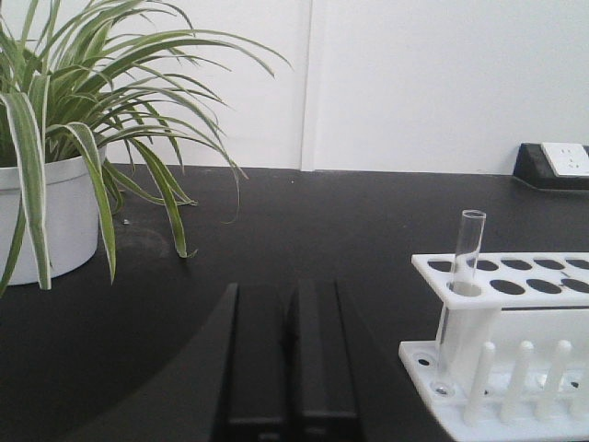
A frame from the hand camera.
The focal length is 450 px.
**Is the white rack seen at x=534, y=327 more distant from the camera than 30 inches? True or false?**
false

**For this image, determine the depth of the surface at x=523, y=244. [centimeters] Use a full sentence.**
The camera sees the surface at x=523, y=244 at a depth of 62.4 centimeters.

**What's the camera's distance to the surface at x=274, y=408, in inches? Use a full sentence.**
The camera sees the surface at x=274, y=408 at a depth of 2.9 inches.

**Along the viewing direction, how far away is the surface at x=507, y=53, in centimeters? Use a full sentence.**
The range from the camera to the surface at x=507, y=53 is 85.3 centimeters.

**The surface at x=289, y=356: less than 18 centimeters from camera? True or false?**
true

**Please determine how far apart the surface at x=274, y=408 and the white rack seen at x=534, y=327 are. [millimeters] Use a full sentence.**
The distance from the surface at x=274, y=408 to the white rack seen at x=534, y=327 is 322 millimeters.

